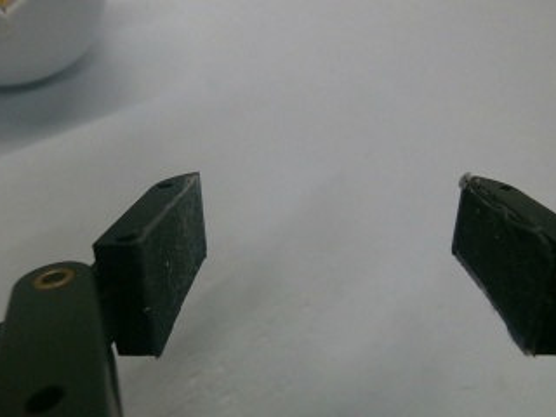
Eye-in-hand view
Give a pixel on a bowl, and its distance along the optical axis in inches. (16, 40), 5.4 inches
